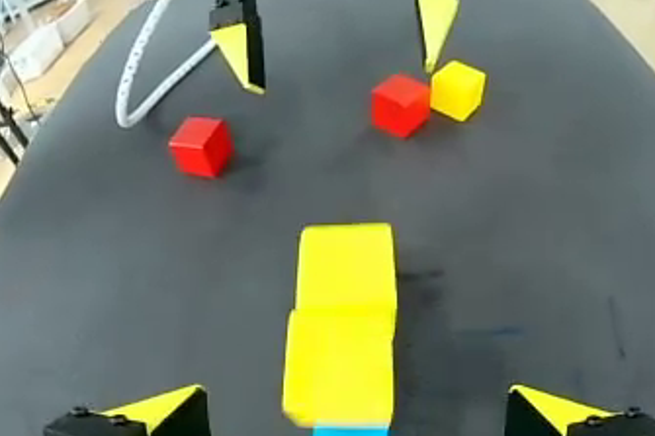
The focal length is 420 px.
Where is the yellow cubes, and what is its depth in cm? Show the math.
Location: (343, 317)
Endpoints: (288, 323), (393, 327)
Apparent size = √((393 − 288)² + (327 − 323)²) = 105 px
Real size ≈ 3.1 cm
Distance = focal length × real size ÷ apparent size = 420 × 3.1 ÷ 105 = 12.4 cm
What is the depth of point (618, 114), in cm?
30.5
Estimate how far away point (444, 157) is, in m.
0.275
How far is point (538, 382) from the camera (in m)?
0.190
